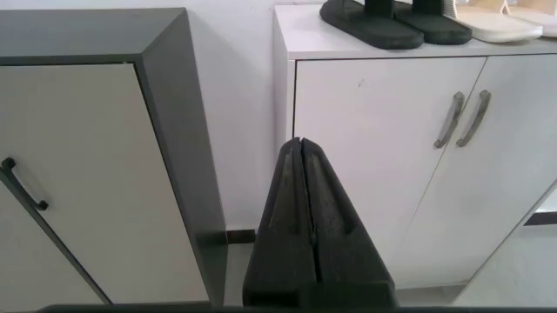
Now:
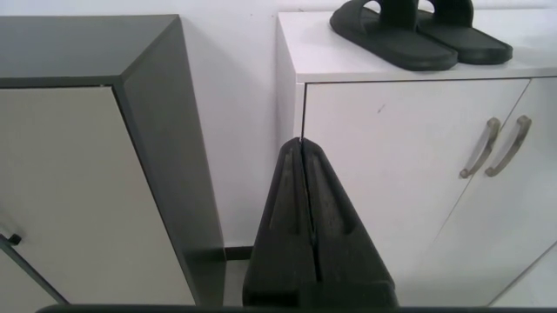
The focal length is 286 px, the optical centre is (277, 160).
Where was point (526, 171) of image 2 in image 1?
[493, 143]
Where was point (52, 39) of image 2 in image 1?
[77, 27]
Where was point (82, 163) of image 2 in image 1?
[104, 133]
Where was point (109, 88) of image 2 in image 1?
[131, 65]
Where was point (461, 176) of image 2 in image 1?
[435, 146]
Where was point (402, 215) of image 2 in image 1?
[386, 186]
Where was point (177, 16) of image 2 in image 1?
[184, 9]
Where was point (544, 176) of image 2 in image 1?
[509, 147]
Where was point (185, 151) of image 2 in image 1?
[191, 132]
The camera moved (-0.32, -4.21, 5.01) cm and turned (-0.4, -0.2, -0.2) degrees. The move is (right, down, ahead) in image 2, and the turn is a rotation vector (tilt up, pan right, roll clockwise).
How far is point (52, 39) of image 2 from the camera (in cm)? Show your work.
Match in image 1: (77, 27)
Lens distortion: small
Without the rotation = (77, 27) rotated by (0.4, 0.2, 0.2) degrees = (78, 24)
Parallax in x = 78 - 52 = 26 px
Pixels from centre = 78 - 277 = -199 px
Depth = (focal length * move right - pixels from centre * move ahead) / parallax = (286 * (-0.32) - (-199) * 5.01) / 26 = (-91.52 - (-996.99)) / 26 = 905.47 / 26 = 34.8 cm
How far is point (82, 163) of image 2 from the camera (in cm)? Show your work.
Match in image 1: (104, 133)
Lens distortion: small
Without the rotation = (104, 133) rotated by (0.4, 0.2, 0.2) degrees = (105, 130)
Parallax in y = 130 - 163 = -33 px
Pixels from centre = 130 - 160 = -30 px
Depth = (focal length * move down - pixels from centre * move ahead) / parallax = (286 * (-4.21) - (-30) * 5.01) / (-33) = (-1204.06 - (-150.3)) / (-33) = -1053.76 / (-33) = 31.9 cm
